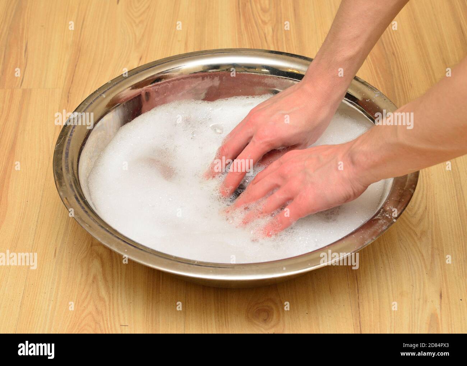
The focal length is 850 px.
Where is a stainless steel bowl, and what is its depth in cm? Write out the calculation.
Pixel: (204, 88)
Edges: (61, 132), (417, 177)
Span in pixels = sqrt((417 - 61)^2 + (177 - 132)^2) = 359 px
Physical span: about 48.0 cm
Depth = focal length * physical span / span in pixels = 850 * 48.0 / 359 = 113.6 cm
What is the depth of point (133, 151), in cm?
116.0
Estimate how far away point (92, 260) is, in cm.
109.4
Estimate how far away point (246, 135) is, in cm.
110.7
